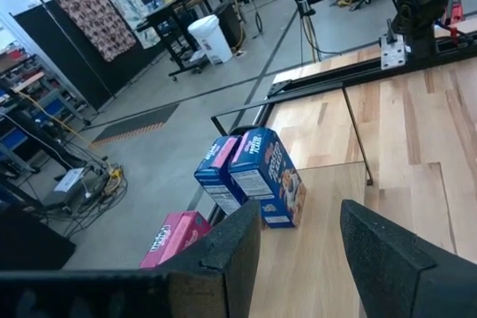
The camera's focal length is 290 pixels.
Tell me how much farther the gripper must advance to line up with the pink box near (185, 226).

15.3 cm

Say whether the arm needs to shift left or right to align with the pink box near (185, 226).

Left

